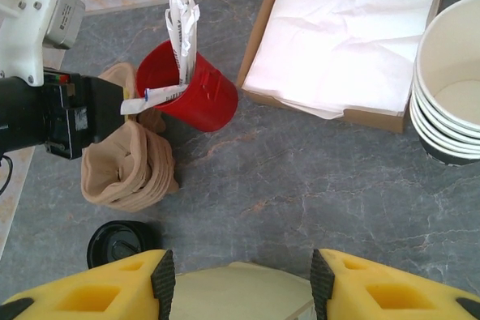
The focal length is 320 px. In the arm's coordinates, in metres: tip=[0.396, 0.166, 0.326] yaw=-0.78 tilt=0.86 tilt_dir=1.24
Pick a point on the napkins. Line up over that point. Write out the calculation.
Napkins: pixel (343, 25)
Spot straight below the gripper: (364, 247)
Error right in the image ≈ 0.009 m (measured in the arm's xy plane; from this camera angle, the point appears left of the landing spot)
Error up in the image ≈ 0.261 m
Image right, in the arm's axes = (cos(yaw), sin(yaw)) = (cos(-0.78), sin(-0.78)) = (0.711, -0.703)
Image up, in the arm's axes = (-sin(yaw), cos(yaw)) = (0.703, 0.711)
Move = error right × image right + error up × image up = 0.009 × (0.711, -0.703) + 0.261 × (0.703, 0.711) = (0.190, 0.179) m
Goal = tip + move = (0.396, 0.166) + (0.190, 0.179) = (0.586, 0.345) m
Distance to move = √(0.190² + 0.179²) = 0.261 m
Lined up before the move (within 0.02 m)? 0.261 ≥ 0.02, so no
